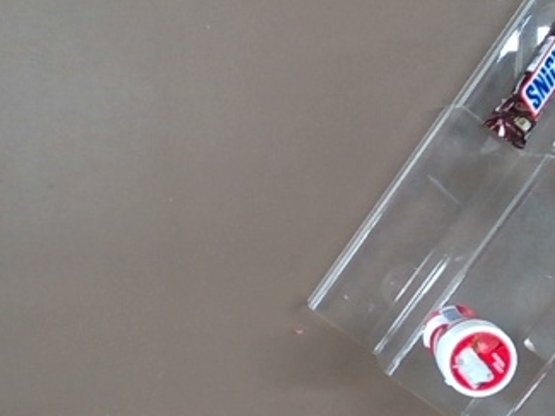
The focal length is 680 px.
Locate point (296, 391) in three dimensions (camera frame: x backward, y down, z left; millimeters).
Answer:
(-617, 171, -17)

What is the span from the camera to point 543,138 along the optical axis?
0.587m

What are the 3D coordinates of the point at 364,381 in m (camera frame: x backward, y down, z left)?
(-0.616, 0.161, -0.081)

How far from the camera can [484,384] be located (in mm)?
423

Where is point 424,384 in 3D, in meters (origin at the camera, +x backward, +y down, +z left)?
(-0.592, 0.158, -0.132)

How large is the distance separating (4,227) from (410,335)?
38.0 cm

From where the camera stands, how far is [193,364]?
621 millimetres

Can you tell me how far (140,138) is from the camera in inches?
24.03

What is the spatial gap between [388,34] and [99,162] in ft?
0.905

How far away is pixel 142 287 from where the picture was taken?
2.029ft

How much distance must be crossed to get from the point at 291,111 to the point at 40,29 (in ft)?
0.742

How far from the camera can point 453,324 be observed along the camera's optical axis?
451 mm

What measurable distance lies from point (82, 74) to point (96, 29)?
3.9 cm

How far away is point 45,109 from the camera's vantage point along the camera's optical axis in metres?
0.612

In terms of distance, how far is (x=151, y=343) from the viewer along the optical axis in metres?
0.621

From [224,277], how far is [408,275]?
0.167 metres

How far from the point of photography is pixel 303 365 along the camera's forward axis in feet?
2.022

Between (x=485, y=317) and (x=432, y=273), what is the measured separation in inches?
2.40
